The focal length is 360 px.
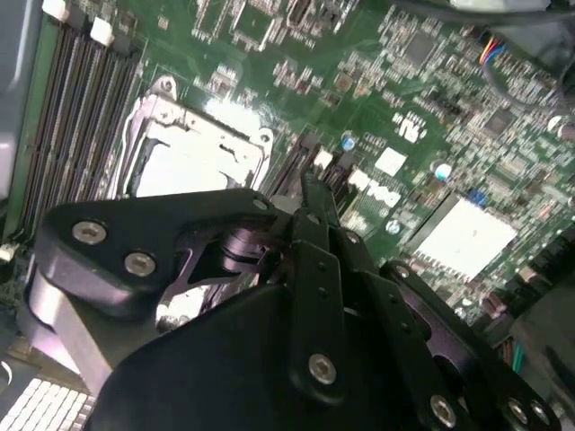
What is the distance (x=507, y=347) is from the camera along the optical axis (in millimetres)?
226

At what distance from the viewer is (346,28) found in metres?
0.165

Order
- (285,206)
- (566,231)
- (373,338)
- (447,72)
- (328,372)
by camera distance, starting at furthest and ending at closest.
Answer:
1. (566,231)
2. (447,72)
3. (285,206)
4. (373,338)
5. (328,372)

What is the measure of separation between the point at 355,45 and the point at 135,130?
12.0 cm

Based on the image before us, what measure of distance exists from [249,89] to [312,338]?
0.465 ft

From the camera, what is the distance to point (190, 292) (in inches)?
9.65

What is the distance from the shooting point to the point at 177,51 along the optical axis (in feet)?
0.563

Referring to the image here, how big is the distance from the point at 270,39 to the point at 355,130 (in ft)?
0.203

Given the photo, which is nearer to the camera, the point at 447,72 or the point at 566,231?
the point at 447,72

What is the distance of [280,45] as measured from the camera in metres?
0.169

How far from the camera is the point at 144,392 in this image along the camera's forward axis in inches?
2.09

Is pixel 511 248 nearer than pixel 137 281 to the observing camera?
No

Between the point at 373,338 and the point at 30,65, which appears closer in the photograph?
the point at 373,338

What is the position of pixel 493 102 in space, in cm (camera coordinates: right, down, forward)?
(10.5, -5.6, 17.9)

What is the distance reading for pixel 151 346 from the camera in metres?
0.062

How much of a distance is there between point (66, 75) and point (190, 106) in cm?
6.2

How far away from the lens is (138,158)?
19.4 centimetres

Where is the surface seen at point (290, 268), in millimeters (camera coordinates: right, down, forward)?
(1, 15, 97)

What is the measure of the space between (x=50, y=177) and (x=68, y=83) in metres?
0.058

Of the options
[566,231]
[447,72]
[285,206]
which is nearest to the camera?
[285,206]

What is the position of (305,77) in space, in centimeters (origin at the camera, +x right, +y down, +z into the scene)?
(0.9, -6.7, 17.6)

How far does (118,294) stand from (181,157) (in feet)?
0.439

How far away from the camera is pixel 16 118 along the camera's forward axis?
18.6 cm
